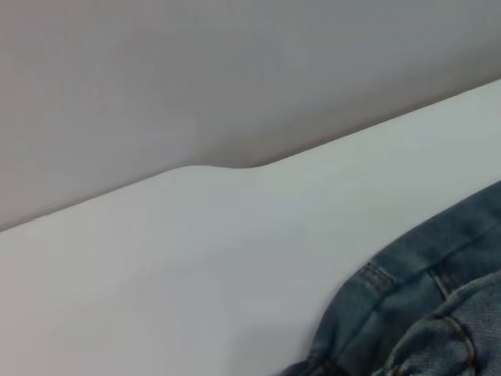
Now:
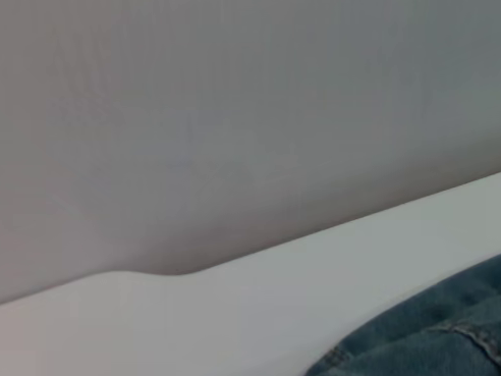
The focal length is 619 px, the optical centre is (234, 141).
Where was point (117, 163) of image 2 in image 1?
[194, 71]
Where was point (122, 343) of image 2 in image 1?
[208, 230]
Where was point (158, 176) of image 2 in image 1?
[231, 81]
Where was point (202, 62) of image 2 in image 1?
out of view
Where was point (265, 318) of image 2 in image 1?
[335, 206]
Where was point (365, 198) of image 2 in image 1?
[424, 90]
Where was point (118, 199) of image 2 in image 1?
[196, 103]
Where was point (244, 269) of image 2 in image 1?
[313, 162]
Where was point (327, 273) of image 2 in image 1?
[391, 164]
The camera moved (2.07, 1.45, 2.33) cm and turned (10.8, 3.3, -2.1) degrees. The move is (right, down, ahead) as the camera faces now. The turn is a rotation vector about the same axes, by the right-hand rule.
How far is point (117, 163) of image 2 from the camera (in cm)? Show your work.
Match in image 1: (194, 71)
Lens distortion: small
Without the rotation = (194, 71) rotated by (-10.8, -3.3, 2.1) degrees = (159, 186)
Disparity in x = 159 - 117 = 42 px
Pixels from centre = 159 - 234 = -75 px
Depth = (focal length · move right - pixels from centre · move ahead) / disparity = (619 · 2.07 - (-75) · 2.33) / 42 = (1281.33 - (-174.75)) / 42 = 1456.08 / 42 = 34.7 cm
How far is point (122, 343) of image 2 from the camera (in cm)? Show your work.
Match in image 1: (208, 230)
Lens distortion: small
Without the rotation = (208, 230) rotated by (-10.8, -3.3, 2.1) degrees = (164, 353)
Disparity in x = 164 - 122 = 42 px
Pixels from centre = 164 - 234 = -70 px
Depth = (focal length · move right - pixels from centre · move ahead) / disparity = (619 · 2.07 - (-70) · 2.33) / 42 = (1281.33 - (-163.1)) / 42 = 1444.43 / 42 = 34.4 cm
